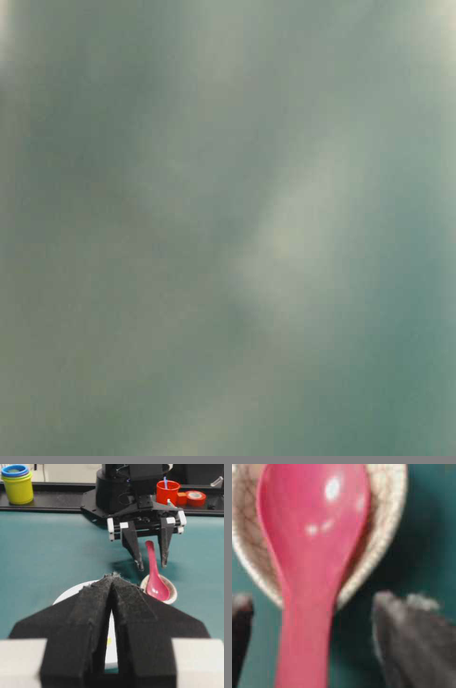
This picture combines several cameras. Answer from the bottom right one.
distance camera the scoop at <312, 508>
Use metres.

0.201 m

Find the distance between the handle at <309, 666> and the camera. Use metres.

0.149 m

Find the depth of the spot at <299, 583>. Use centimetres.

17.9 cm

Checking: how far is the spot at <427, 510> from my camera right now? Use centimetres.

22.2 cm

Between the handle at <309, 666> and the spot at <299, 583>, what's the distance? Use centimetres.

3.6 cm

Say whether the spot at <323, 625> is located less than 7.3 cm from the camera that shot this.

No

